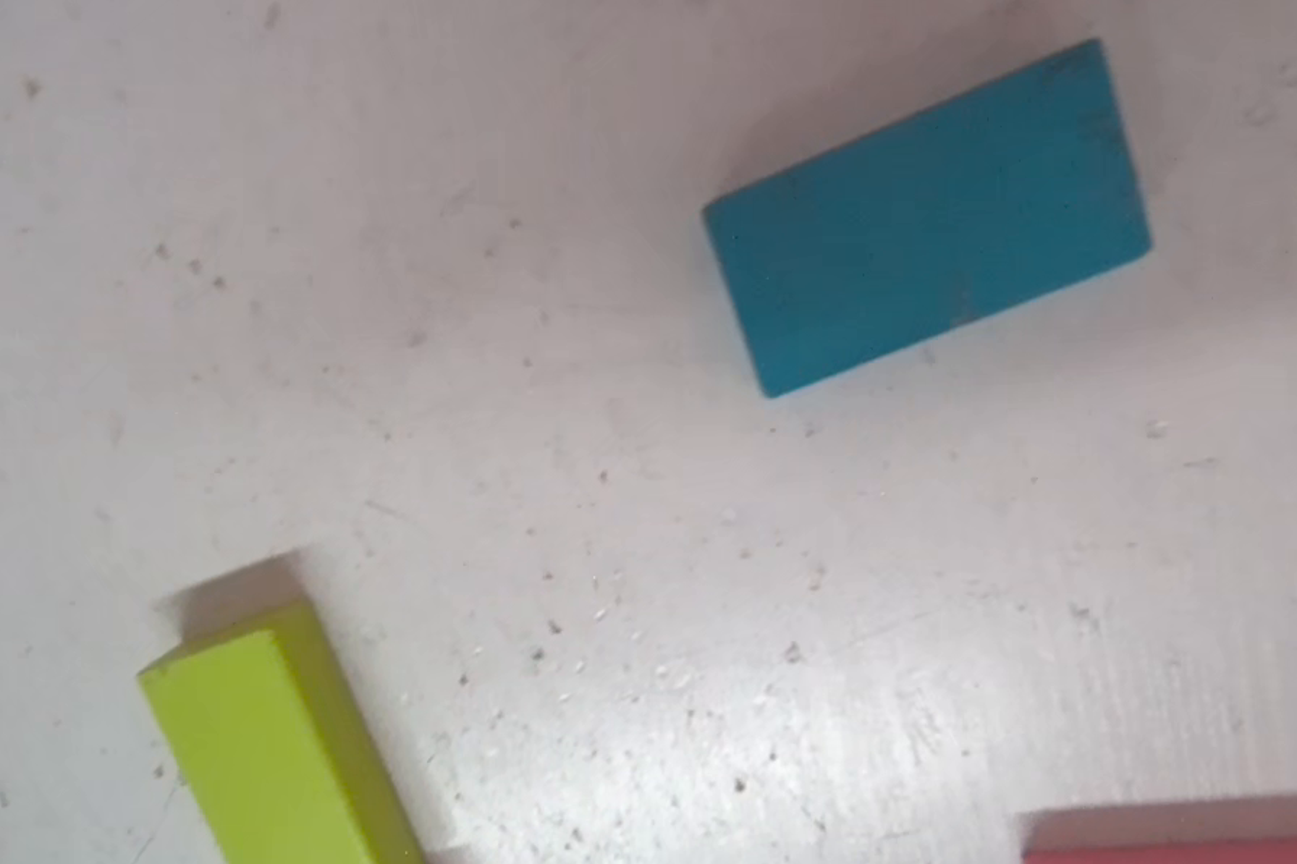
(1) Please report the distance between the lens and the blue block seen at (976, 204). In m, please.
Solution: 0.142 metres
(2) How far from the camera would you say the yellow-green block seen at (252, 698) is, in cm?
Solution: 17.6 centimetres
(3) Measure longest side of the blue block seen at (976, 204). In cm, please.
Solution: 6.0 centimetres
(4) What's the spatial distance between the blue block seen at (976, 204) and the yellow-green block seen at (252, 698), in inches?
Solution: 5.7 inches
